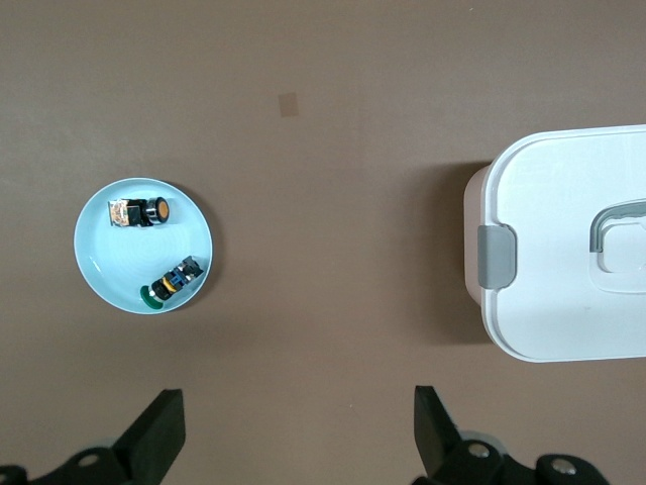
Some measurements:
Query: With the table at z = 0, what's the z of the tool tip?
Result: 38.4 centimetres
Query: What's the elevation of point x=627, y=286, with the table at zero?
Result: 15.6 centimetres
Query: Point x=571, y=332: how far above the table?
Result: 15.8 centimetres
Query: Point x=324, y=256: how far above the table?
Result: 0.0 centimetres
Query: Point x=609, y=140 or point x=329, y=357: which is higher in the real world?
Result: Point x=609, y=140
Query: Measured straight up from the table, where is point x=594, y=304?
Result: 15.7 centimetres
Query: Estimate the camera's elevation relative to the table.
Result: 53.8 centimetres
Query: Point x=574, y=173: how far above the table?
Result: 15.6 centimetres
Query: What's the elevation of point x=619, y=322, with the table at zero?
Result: 15.8 centimetres
